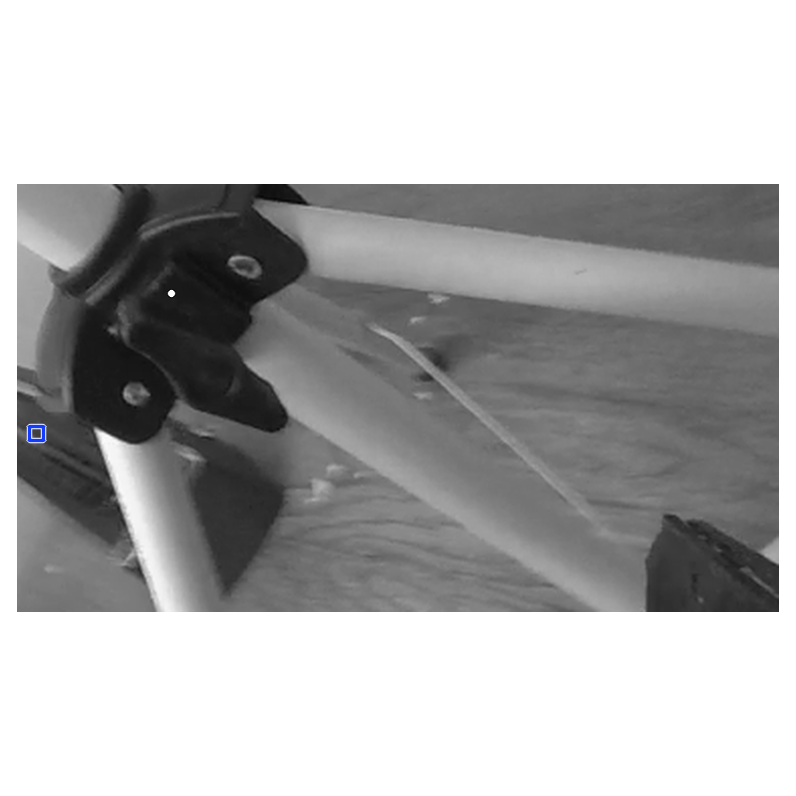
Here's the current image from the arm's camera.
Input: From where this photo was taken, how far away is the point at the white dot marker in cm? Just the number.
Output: 14.0
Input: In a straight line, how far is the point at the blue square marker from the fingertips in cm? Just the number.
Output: 38.6
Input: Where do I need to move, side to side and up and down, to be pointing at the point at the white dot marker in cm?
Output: 2.7 to the left, then 1.0 up
